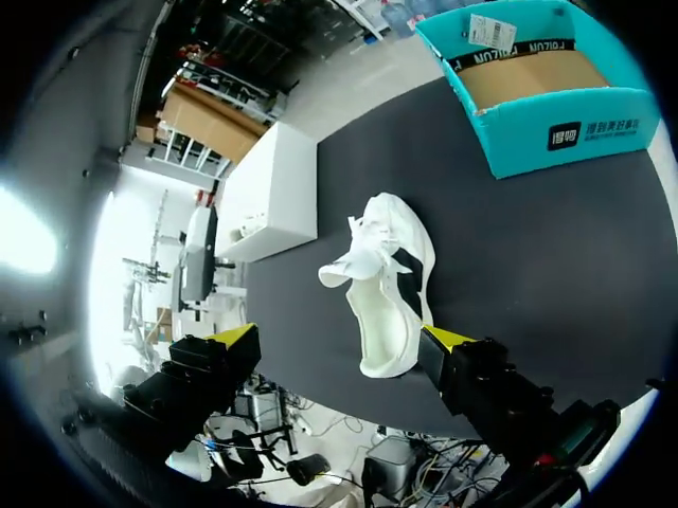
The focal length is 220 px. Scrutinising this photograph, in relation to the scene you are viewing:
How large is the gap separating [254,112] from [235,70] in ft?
2.77

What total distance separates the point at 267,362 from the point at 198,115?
342.7 centimetres

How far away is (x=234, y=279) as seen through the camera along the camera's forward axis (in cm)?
264.5

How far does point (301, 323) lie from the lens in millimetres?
531

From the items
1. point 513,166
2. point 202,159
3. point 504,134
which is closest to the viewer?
point 504,134

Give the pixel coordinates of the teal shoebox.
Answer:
(551, 138)

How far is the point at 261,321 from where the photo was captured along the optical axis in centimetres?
66.8

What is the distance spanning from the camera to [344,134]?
1.771 feet

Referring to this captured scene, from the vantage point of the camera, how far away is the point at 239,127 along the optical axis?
9.187 feet

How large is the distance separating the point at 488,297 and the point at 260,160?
65.6 cm

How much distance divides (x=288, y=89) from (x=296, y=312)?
384.0 cm

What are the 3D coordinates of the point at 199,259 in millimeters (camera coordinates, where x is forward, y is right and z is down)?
(1482, -1085, 76)

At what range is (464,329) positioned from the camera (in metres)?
0.28

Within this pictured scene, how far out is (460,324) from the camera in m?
0.29

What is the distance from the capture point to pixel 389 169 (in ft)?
1.40

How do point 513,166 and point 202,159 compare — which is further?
point 202,159

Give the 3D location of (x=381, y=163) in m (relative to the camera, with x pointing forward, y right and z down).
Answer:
(0.442, 0.086, -0.182)

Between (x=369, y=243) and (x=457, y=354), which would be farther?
(x=369, y=243)
